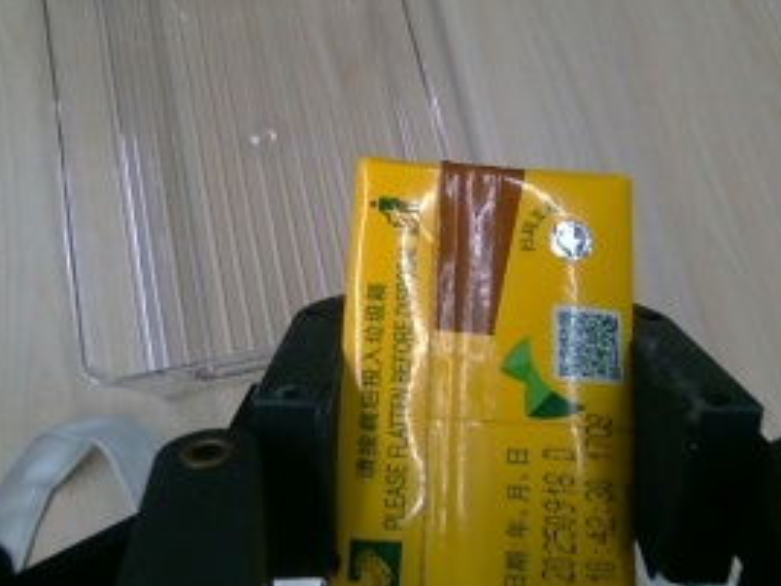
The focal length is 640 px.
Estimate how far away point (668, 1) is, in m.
0.387
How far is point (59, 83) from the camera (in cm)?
33.9
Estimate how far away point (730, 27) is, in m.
0.386
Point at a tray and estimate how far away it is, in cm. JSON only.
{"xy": [234, 167], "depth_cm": 33.6}
